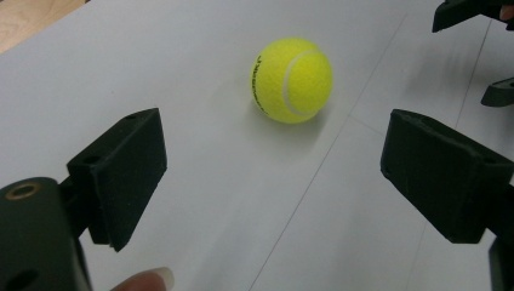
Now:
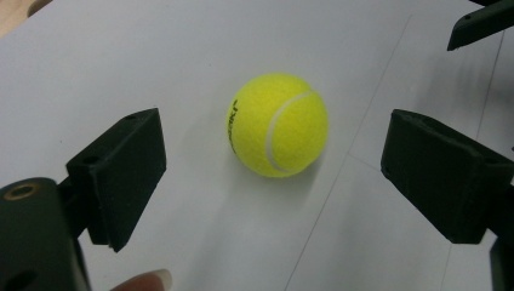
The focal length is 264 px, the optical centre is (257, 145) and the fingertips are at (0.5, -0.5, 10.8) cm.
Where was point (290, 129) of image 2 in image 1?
[302, 73]
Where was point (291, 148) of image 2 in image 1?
[303, 89]
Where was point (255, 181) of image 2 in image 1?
[270, 131]
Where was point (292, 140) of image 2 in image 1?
[304, 82]
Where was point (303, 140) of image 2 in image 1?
[313, 83]
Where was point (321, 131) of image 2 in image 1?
[327, 81]
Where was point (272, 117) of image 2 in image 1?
[289, 64]
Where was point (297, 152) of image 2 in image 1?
[307, 93]
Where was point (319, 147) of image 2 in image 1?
[325, 93]
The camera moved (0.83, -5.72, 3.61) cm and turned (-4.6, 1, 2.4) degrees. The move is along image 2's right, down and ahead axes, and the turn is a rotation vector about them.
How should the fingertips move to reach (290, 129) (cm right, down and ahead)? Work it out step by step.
Same point in image 1: (302, 73)
Lens distortion: small
Without the rotation = (302, 73) rotated by (4.6, -1, -2.4) degrees = (295, 48)
Parallax in y = 48 - 129 = -81 px
Pixels from centre = 48 - 145 = -97 px
Depth = (focal length * move down - pixels from centre * move ahead) / parallax = (264 * (-5.72) - (-97) * 3.61) / (-81) = (-1510.08 - (-350.17)) / (-81) = -1159.91 / (-81) = 14.3 cm
Right of the camera = (x - centre x) * depth / focal length = (290 - 257) * 14.3 / 264 = 1.8 cm
Down from the camera = (y - centre y) * depth / focal length = (129 - 145) * 14.3 / 264 = -0.9 cm
From the fingertips = (right, down, depth) - fingertips = (1.8, -0.9, 14.3) - (0.5, -0.5, 10.8) = (1.3, -0.4, 3.5) cm
Would the fingertips close on that exact spot? no
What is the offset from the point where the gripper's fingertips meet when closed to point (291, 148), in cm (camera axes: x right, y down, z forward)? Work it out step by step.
Same point in image 1: (303, 89)
Lens distortion: small
Without the rotation = (303, 89) rotated by (4.6, -1, -2.4) degrees = (296, 65)
Parallax in y = 65 - 148 = -83 px
Pixels from centre = 65 - 145 = -80 px
Depth = (focal length * move down - pixels from centre * move ahead) / parallax = (264 * (-5.72) - (-80) * 3.61) / (-83) = (-1510.08 - (-288.8)) / (-83) = -1221.28 / (-83) = 14.7 cm
Right of the camera = (x - centre x) * depth / focal length = (291 - 257) * 14.7 / 264 = 1.9 cm
Down from the camera = (y - centre y) * depth / focal length = (148 - 145) * 14.7 / 264 = 0.2 cm
From the fingertips = (right, down, depth) - fingertips = (1.9, 0.2, 14.7) - (0.5, -0.5, 10.8) = (1.4, 0.7, 3.9) cm
Would the fingertips close on that exact spot? no
